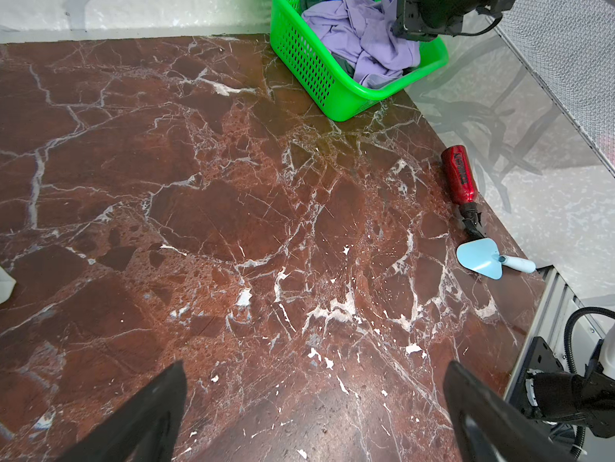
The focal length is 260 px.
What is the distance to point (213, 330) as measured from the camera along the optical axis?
10.75 inches

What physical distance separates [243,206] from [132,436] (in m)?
0.281

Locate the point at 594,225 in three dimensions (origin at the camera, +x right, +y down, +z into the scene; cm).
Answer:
(58.9, -1.2, 51.1)

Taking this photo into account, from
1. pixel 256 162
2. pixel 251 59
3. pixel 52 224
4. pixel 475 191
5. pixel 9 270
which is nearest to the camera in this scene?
pixel 9 270

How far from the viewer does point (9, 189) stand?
251mm

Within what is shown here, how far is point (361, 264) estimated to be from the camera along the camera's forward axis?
0.378m

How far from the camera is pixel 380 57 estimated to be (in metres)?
0.456

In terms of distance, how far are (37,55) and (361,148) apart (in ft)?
1.457

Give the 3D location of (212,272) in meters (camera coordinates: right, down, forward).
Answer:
(-0.105, 0.043, 0.294)

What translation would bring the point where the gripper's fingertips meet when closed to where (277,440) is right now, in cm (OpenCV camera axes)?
(-3.2, 14.4, 16.5)

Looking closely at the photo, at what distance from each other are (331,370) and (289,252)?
0.141 m

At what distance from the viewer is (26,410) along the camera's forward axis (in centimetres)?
20.5

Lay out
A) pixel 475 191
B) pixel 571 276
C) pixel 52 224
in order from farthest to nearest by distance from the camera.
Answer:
pixel 571 276
pixel 475 191
pixel 52 224

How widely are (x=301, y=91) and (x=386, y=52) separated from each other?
0.164m

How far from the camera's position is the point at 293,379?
286 mm

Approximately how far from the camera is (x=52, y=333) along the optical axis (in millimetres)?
226

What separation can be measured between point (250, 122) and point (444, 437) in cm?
48.3

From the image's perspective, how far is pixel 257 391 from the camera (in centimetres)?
26.8

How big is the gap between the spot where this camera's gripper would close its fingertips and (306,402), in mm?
225

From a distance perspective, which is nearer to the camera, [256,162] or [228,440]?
[228,440]

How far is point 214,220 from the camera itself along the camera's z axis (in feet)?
1.037

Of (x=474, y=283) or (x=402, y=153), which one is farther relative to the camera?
(x=402, y=153)

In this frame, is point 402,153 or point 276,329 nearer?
point 276,329

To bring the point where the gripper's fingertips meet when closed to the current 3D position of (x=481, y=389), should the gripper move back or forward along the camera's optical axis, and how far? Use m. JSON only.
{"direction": "back", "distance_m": 0.020}

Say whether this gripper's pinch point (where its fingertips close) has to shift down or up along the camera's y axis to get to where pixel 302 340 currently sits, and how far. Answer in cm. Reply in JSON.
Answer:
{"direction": "down", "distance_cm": 7.0}

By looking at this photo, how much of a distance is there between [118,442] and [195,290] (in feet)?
0.744

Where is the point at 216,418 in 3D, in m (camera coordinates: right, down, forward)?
(-0.085, 0.165, 0.248)
